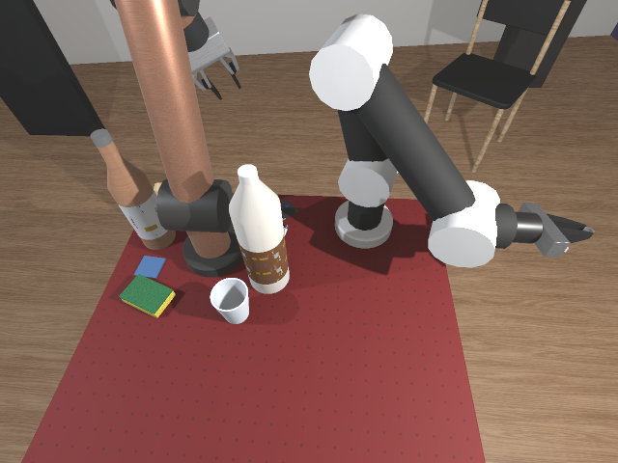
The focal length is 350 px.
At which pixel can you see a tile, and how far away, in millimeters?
(150, 266), 804 millimeters

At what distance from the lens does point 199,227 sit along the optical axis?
668 mm

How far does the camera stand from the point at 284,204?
918 mm

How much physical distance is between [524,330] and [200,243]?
57.65 inches

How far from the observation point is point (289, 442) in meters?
0.586

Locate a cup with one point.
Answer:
(230, 299)

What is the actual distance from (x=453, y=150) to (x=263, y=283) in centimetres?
196.7

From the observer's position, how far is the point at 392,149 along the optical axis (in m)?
0.574

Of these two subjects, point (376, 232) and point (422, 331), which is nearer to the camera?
point (422, 331)

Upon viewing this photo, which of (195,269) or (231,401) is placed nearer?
(231,401)

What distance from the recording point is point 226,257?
30.60 inches

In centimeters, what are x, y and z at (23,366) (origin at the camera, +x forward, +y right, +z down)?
(148.6, -120.1, 56.7)

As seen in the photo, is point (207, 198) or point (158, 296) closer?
point (207, 198)

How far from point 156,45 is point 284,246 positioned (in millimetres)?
381

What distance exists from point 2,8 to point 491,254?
2.573 m

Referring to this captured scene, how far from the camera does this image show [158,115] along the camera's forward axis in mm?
546

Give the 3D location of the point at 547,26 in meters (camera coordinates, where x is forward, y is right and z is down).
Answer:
(1.796, 1.215, -1.043)

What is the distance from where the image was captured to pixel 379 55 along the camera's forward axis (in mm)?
532

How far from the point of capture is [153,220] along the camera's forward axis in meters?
0.769

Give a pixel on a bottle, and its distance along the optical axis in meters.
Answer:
[260, 231], 0.591 meters
